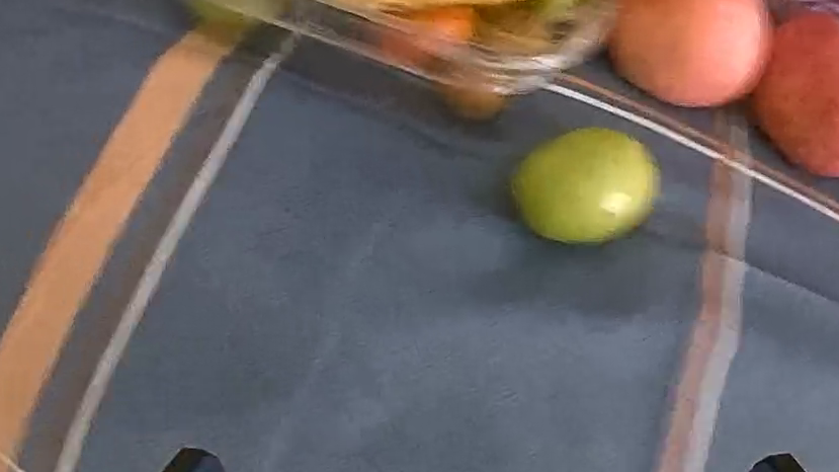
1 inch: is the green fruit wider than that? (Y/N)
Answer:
Y.
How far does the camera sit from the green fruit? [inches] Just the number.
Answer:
7.9
